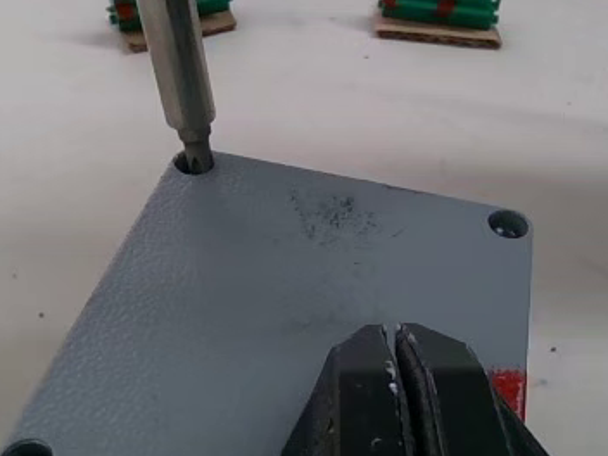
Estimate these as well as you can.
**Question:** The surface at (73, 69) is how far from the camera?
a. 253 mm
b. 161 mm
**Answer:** a.

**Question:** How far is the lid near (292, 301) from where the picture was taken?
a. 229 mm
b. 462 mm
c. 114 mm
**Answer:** c.

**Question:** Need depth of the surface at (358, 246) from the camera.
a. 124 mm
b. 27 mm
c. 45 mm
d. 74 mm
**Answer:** a.

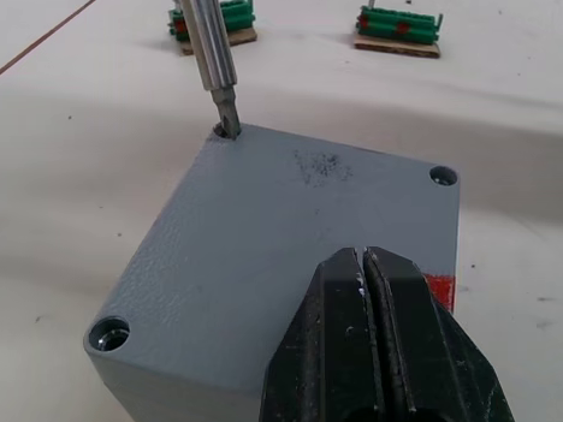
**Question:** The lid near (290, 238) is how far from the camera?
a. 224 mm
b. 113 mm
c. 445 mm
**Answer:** b.

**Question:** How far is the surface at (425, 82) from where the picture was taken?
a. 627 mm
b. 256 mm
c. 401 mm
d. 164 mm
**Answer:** b.

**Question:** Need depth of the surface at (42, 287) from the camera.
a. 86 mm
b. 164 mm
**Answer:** b.

